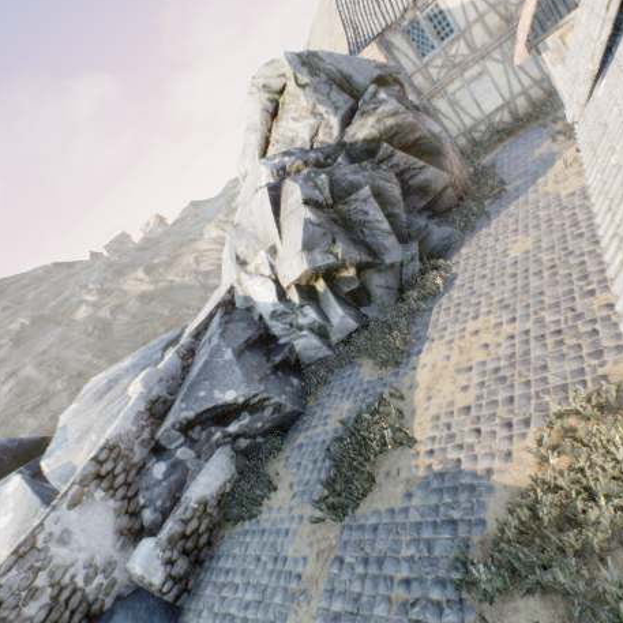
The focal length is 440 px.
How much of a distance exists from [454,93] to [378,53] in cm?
1699

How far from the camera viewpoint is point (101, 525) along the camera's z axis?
842 centimetres

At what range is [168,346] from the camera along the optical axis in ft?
58.3

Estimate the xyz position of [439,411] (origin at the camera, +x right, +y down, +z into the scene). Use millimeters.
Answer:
(2202, 1721, 7568)

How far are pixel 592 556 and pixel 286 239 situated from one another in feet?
31.8

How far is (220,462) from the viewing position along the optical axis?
990 centimetres

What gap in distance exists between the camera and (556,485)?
5216mm

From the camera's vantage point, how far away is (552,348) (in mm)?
6952

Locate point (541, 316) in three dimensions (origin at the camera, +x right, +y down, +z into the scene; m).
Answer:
(3.99, 0.10, 7.68)

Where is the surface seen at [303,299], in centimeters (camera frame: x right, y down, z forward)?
(-24, -33, 1199)

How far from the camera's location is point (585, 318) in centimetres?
698

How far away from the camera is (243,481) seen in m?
9.71

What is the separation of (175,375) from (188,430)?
1684 mm

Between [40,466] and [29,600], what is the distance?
7542 mm

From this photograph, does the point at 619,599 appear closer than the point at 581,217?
Yes

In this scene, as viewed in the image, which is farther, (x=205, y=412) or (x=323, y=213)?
(x=323, y=213)

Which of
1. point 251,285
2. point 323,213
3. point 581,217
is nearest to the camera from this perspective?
point 581,217

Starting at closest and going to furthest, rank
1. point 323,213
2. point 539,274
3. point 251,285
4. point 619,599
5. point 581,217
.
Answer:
point 619,599 → point 539,274 → point 581,217 → point 323,213 → point 251,285

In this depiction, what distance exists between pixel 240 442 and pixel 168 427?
1.72 meters

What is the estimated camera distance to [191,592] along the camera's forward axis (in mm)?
8267

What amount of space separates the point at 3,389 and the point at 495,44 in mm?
50472

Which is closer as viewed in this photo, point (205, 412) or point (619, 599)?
point (619, 599)

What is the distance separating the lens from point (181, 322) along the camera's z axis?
145ft
